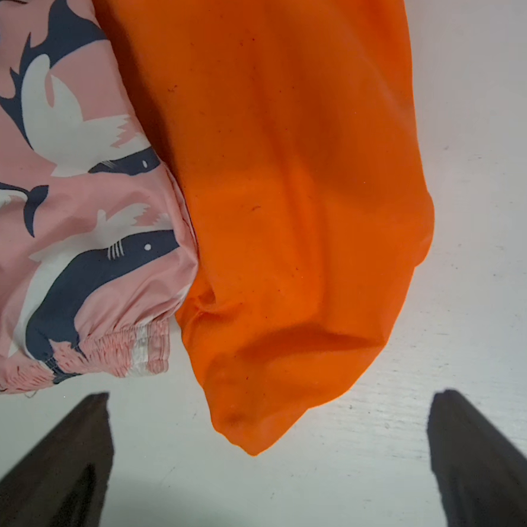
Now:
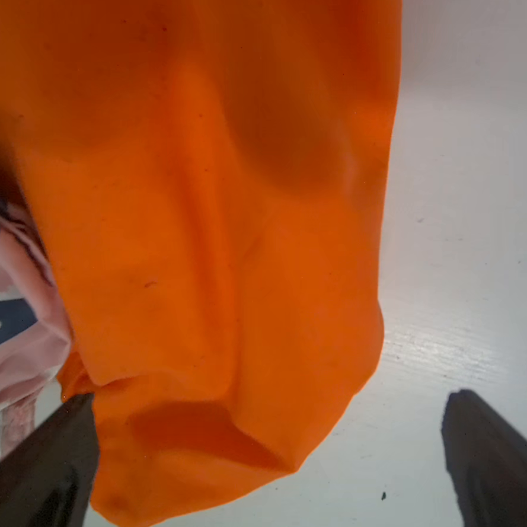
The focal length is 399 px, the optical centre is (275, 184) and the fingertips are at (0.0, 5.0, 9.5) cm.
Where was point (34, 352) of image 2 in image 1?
[169, 279]
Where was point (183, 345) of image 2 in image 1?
[282, 257]
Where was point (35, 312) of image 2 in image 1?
[175, 235]
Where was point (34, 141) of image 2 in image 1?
[182, 103]
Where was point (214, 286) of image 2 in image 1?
[300, 212]
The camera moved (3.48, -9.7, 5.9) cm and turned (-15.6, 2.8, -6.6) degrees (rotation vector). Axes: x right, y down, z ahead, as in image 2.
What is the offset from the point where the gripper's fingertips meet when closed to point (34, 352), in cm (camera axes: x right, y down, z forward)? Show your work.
Same point in image 1: (169, 279)
Lens distortion: small
Without the rotation = (169, 279) rotated by (15.6, -2.8, 6.6) degrees = (146, 156)
Disparity in y = 156 - 352 = -196 px
Pixels from centre = 156 - 184 = -28 px
Depth = (focal length × move down - pixels from centre × move ahead) / disparity = (399 × (-9.7) - (-28) × 5.9) / (-196) = (-3870.3 - (-165.2)) / (-196) = -3705.1 / (-196) = 18.9 cm
Right of the camera ≈ -11.5 cm
Down from the camera ≈ 7.5 cm
From the fingertips = (right, down, depth) - fingertips = (-11.5, 7.5, 18.9) - (0.0, 5.0, 9.5) = (-11.5, 2.5, 9.4) cm
Between the fingers? no
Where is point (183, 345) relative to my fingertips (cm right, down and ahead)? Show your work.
Same point in image 1: (282, 257)
Lens distortion: small
Without the rotation = (282, 257) rotated by (15.6, -2.8, 6.6) degrees = (260, 147)
Disparity in y = 147 - 345 = -198 px
Pixels from centre = 147 - 184 = -37 px
Depth = (focal length × move down - pixels from centre × move ahead) / disparity = (399 × (-9.7) - (-37) × 5.9) / (-198) = (-3870.3 - (-218.3)) / (-198) = -3652 / (-198) = 18.4 cm
Right of the camera ≈ -4.3 cm
Down from the camera ≈ 6.9 cm
From the fingertips = (right, down, depth) - fingertips = (-4.3, 6.9, 18.4) - (0.0, 5.0, 9.5) = (-4.3, 1.9, 8.9) cm
Between the fingers? no
